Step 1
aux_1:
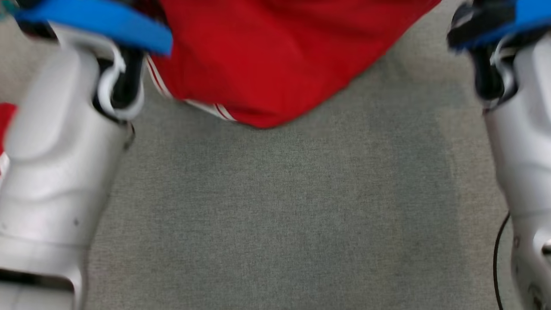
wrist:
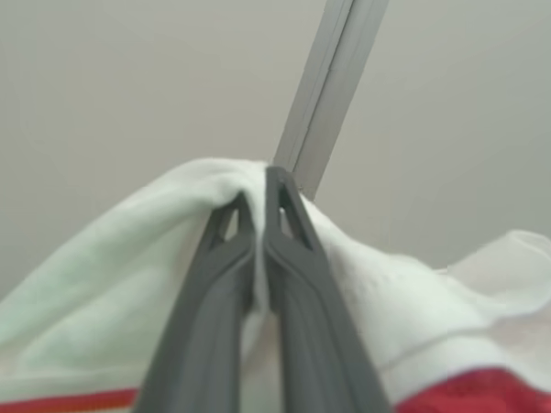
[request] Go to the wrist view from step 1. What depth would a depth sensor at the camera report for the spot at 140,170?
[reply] 17 in
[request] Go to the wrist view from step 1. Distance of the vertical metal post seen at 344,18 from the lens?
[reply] 17 in
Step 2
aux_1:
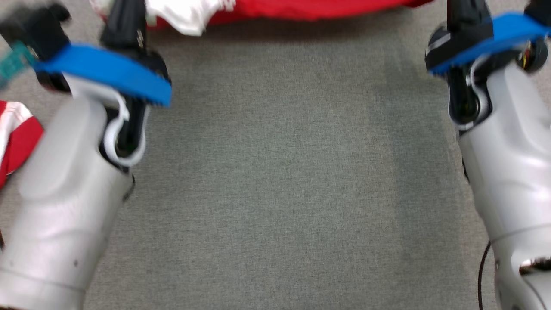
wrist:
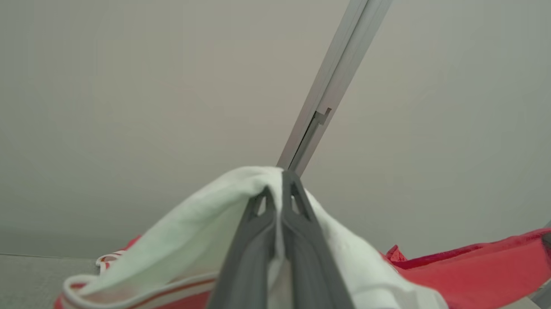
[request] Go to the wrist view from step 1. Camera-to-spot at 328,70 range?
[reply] 18 in
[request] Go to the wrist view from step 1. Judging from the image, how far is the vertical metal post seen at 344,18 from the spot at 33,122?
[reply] 12 in
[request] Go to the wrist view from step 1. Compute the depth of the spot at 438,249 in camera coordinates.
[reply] 24 in
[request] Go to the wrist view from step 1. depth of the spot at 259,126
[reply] 18 in
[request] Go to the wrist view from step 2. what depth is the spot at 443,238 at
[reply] 29 in
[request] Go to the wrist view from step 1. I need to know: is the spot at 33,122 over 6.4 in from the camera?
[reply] Yep
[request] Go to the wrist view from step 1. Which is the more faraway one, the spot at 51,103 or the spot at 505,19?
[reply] The spot at 505,19
